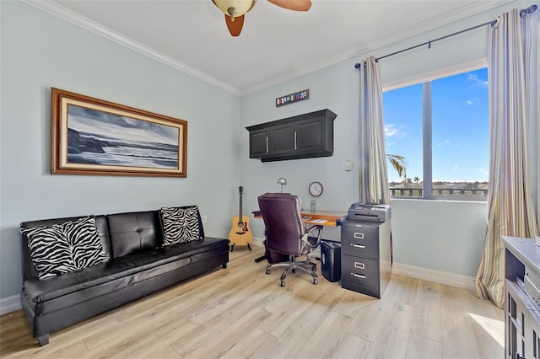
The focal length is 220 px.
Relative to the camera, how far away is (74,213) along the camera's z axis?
235 centimetres

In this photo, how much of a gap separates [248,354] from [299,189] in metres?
2.42

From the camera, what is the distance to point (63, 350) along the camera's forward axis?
5.00ft

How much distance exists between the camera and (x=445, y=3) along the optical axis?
2248mm

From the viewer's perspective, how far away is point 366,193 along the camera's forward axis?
281cm

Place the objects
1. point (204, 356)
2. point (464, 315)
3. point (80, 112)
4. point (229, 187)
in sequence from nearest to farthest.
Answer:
point (204, 356) → point (464, 315) → point (80, 112) → point (229, 187)

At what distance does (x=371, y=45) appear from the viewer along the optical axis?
9.46 feet

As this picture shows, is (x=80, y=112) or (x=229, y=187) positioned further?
(x=229, y=187)

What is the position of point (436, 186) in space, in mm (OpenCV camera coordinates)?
(1941, 84, 2588)

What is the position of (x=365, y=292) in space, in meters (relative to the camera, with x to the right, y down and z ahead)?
(0.97, 1.14, 2.25)

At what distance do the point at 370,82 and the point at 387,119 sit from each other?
538 millimetres

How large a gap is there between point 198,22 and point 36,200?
96.9 inches

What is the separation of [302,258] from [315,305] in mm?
1304

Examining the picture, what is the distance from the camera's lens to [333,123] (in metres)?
3.24

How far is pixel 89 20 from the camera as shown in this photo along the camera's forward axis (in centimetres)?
243

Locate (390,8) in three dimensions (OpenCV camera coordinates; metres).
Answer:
(1.25, -1.79, 2.31)

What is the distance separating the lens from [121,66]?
274 cm

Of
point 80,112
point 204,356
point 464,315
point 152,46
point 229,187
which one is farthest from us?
point 229,187

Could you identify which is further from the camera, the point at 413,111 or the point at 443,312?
the point at 413,111

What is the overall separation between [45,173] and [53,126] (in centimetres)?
47

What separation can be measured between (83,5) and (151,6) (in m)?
0.67

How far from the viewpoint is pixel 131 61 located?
2.83 m

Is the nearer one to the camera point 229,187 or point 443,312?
point 443,312
